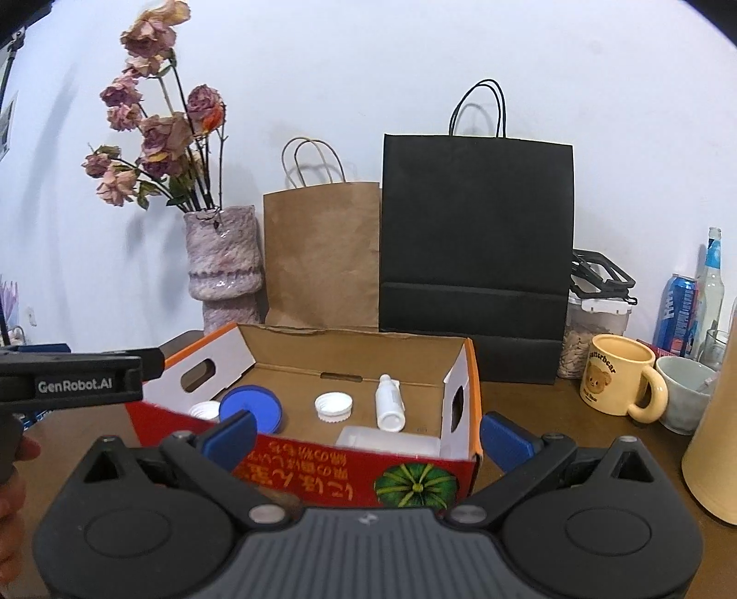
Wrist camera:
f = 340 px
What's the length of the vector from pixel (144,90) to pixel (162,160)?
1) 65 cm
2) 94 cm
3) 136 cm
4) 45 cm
4

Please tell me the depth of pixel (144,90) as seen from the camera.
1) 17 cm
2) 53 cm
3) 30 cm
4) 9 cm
2

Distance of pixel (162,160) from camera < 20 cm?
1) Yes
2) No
2

